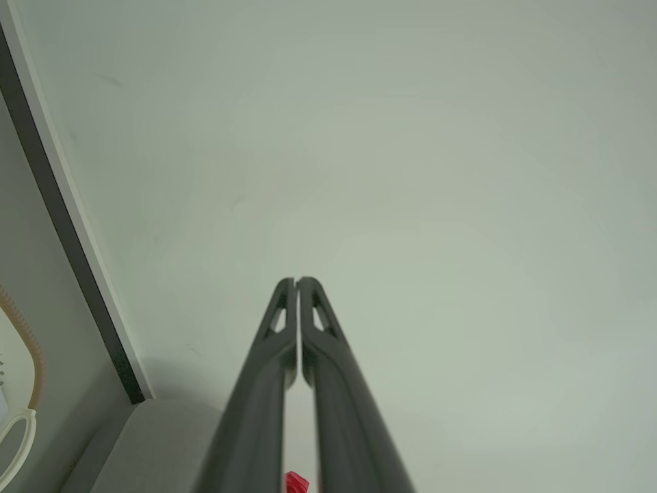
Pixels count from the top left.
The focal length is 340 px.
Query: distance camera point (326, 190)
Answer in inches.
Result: 23.4 in
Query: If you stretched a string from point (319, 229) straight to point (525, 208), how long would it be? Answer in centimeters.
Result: 36.6 cm
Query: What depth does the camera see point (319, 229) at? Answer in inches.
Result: 24.7 in
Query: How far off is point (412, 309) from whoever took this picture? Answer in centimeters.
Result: 72.2 cm
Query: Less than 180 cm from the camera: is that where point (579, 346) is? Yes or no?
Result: Yes
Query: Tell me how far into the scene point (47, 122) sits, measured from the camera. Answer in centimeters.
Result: 50.3 cm
